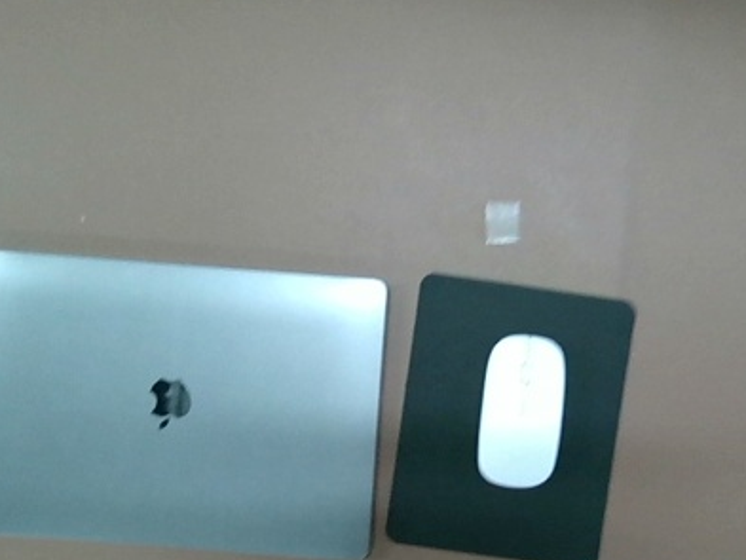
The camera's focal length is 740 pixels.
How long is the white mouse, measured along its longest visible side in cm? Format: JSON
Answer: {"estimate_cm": 11.4}
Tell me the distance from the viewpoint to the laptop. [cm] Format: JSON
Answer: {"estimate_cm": 54.0}
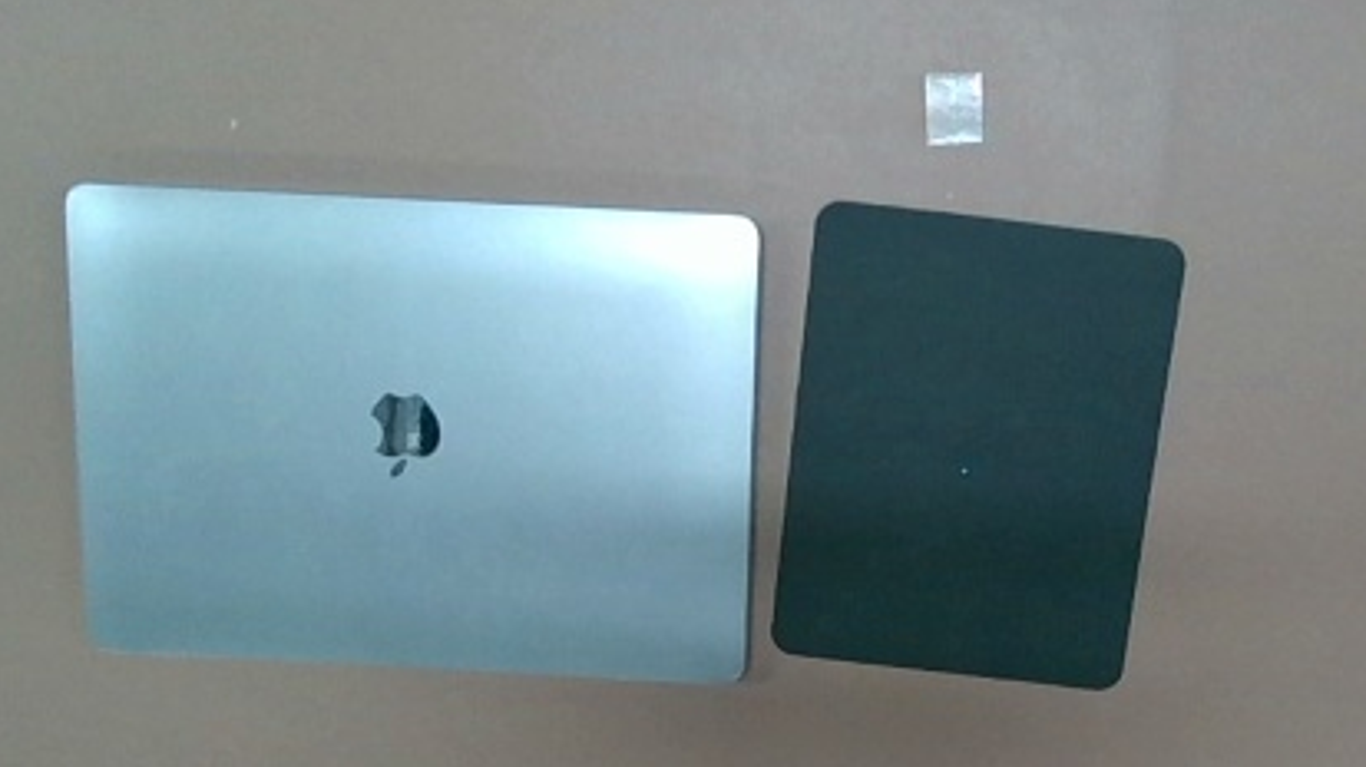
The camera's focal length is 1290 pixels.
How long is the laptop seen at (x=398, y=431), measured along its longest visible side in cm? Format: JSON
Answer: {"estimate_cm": 30.3}
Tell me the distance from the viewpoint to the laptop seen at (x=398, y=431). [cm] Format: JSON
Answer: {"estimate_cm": 56.5}
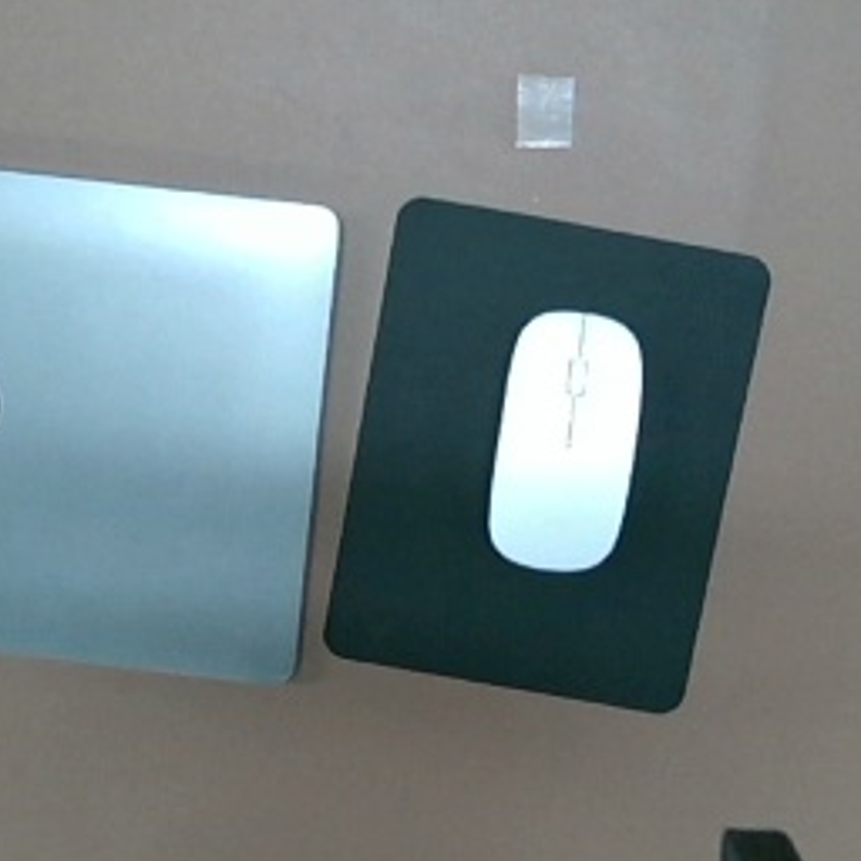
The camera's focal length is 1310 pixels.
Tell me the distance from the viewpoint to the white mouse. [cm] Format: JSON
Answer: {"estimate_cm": 56.5}
